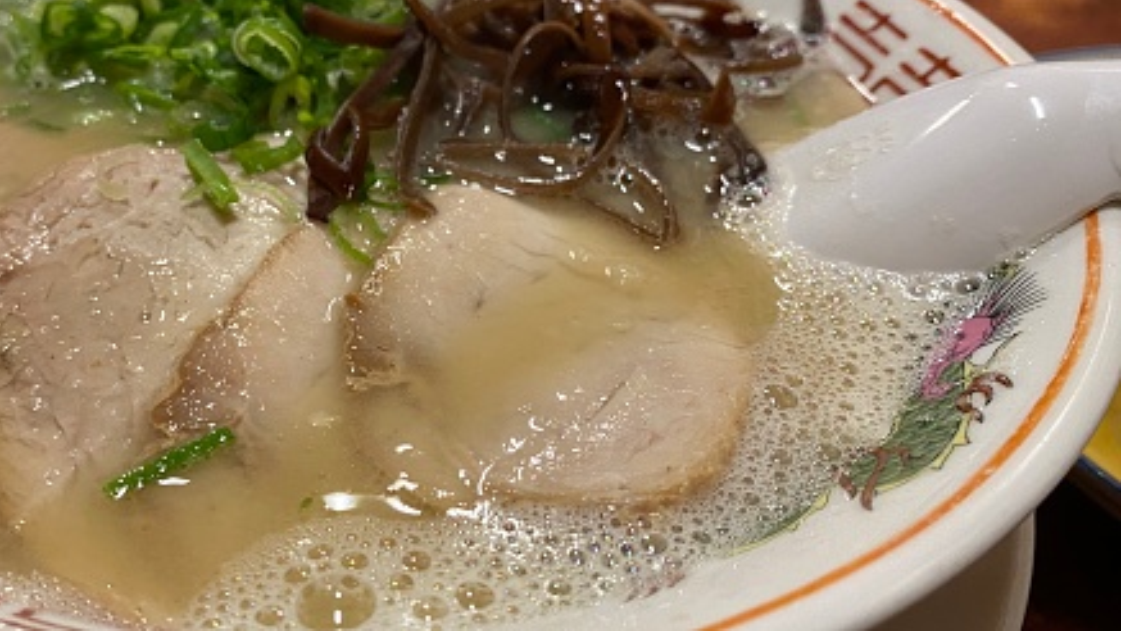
how long is the green herb in broth at (168, 462) actually, not in the image
Reply in plain English.
Answer: The real-world length of the green herb in broth at (168, 462) comes to approximately 18 mm.
check: width of the chashu pork slice at (550, 357) < 40 mm? Reply YES or NO.
Answer: NO
How long would a straight line from the chashu pork slice at (550, 357) to the shredded black mushroom at (555, 83) be? Reply in plain English.
Answer: The actual distance between the chashu pork slice at (550, 357) and the shredded black mushroom at (555, 83) is close to 64 mm.
Find the distance between the green herb in broth at (168, 462) and the chopped green onion at (185, 26). Reply in plain English.
Answer: Between the green herb in broth at (168, 462) and the chopped green onion at (185, 26), the distance is 89 mm.
Which is farther from the spot the photo was taken from, the chashu pork slice at (550, 357) or the shredded black mushroom at (555, 83)? Reply in plain English.
Answer: Between the chashu pork slice at (550, 357) and the shredded black mushroom at (555, 83), the more distant from the lens is the shredded black mushroom.
How far from the camera would you say the green herb in broth at (168, 462) is? Reply in plain English.
Answer: The camera sees the green herb in broth at (168, 462) at a depth of 210 mm.
